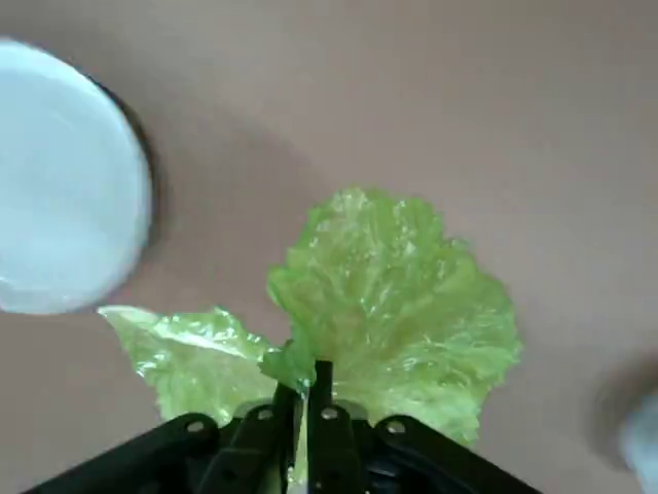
At which pixel can you see the flat plate, and how far away, in centimetres? Write "NOT_FOUND" for anything that's not in the picture.
Answer:
62,175, 29 centimetres
